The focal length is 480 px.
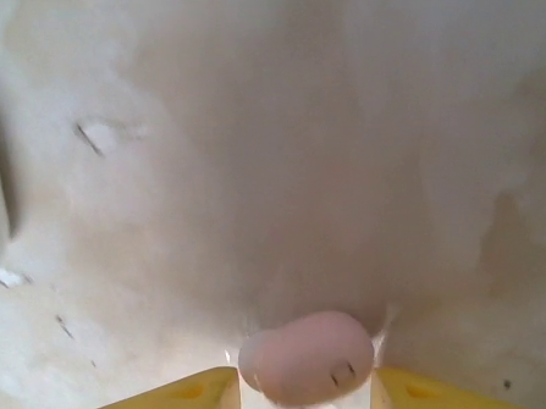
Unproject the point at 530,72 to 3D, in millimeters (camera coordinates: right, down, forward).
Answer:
(37, -19, 66)

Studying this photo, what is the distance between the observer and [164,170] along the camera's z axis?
0.094 meters

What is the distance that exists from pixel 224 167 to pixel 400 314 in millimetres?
42

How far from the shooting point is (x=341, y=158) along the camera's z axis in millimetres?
81

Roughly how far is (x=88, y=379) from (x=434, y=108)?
0.108 m

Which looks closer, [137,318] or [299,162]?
[299,162]

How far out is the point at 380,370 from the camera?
0.085 metres

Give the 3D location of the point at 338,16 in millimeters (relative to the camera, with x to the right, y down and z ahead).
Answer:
(10, -29, 73)

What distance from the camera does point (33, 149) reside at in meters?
0.104

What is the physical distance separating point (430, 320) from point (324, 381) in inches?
0.89

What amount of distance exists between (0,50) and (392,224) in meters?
0.083

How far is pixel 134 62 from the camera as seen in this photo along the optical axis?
3.46 inches

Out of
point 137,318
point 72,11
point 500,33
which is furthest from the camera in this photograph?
point 137,318

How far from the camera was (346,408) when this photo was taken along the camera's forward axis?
100 millimetres

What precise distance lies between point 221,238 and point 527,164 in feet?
0.184

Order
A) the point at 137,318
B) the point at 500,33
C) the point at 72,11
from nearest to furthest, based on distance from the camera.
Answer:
the point at 500,33, the point at 72,11, the point at 137,318

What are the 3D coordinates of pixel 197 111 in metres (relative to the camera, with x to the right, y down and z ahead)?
(-0.013, -0.017, 0.087)

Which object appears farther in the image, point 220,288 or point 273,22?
point 220,288

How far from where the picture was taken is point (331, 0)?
0.237 ft

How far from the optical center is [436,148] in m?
0.074

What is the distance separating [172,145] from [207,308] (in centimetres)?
3.5

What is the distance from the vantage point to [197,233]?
0.318 ft

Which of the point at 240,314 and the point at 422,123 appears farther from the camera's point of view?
the point at 240,314
